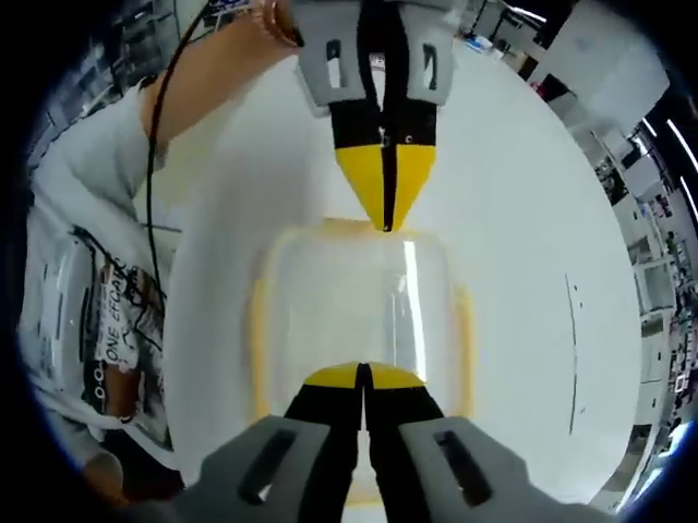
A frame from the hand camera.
- What's the depth of point x=315, y=177 in this frame?
- ~25.6 cm
- Along the viewing direction, how far away is point x=323, y=379?
- ~8.8 cm
- How far apart, point to point, are point x=366, y=280 and point x=484, y=159?
- ~30.0 cm
- Order point x=484, y=159 and point x=242, y=308 by distance to the camera: which is closest?
- point x=242, y=308
- Which has the larger depth value, point x=247, y=369 or point x=428, y=242?
- point x=428, y=242
- From where this photo was taken, how far away is point x=366, y=280?
- ~22.4 cm
